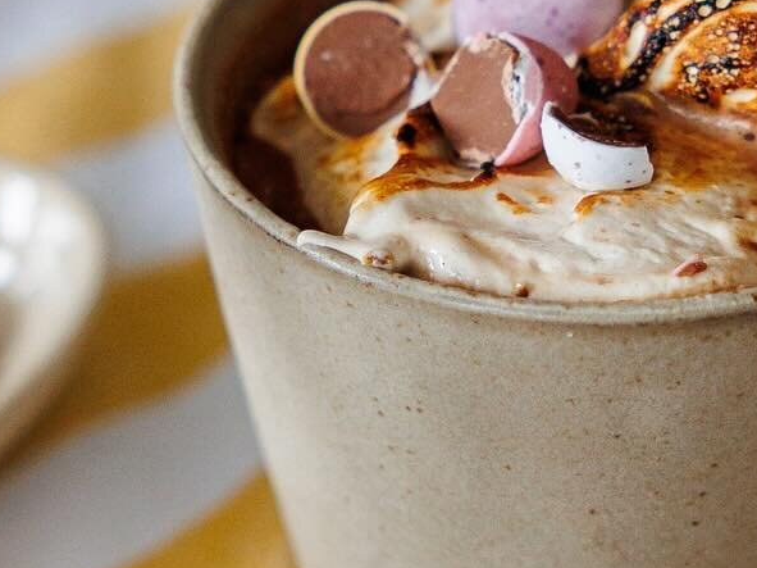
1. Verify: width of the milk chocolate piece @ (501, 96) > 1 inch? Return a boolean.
false
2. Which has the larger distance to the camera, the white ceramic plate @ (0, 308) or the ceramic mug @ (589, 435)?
white ceramic plate
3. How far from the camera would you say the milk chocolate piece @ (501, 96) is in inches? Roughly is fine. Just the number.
14
